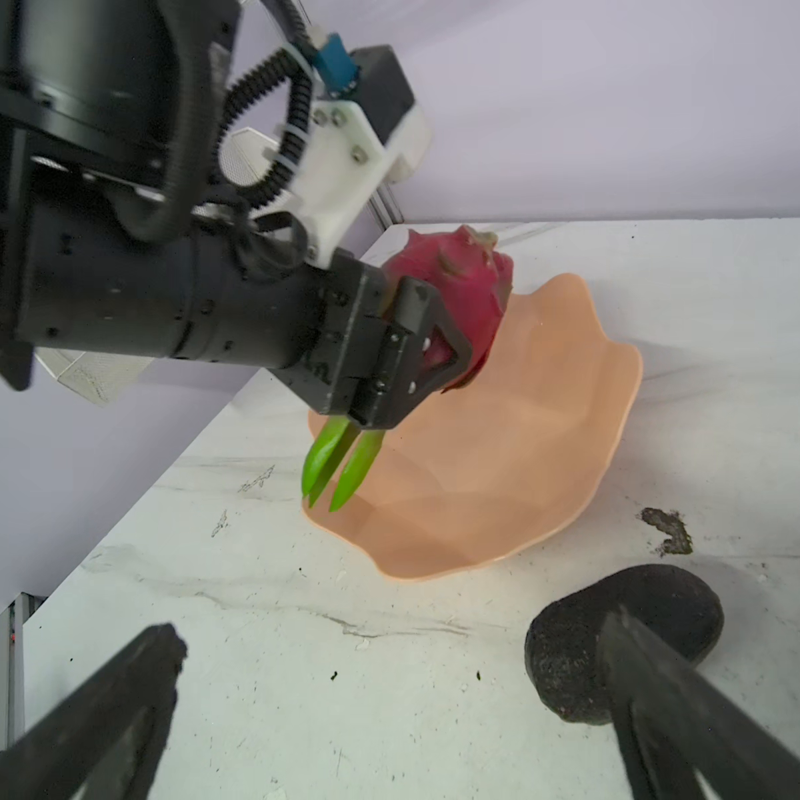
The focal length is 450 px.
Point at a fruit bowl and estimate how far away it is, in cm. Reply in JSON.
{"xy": [515, 457], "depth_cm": 34.2}
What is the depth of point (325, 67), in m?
0.161
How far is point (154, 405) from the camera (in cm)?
60.0
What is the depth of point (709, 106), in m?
0.380
